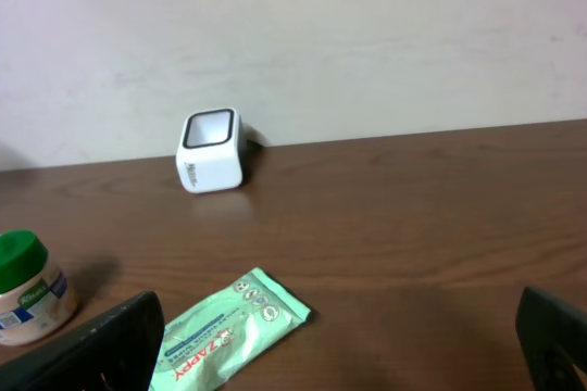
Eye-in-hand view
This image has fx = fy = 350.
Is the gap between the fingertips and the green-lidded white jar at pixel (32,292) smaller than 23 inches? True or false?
True.
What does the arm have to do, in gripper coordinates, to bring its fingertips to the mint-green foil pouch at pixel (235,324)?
0.078 metres to the left / 0.134 metres down / 0.134 metres forward.
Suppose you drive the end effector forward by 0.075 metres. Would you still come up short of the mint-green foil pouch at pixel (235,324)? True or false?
True.
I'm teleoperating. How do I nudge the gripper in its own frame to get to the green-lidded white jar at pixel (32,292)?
0.255 metres to the left / 0.126 metres down / 0.158 metres forward.
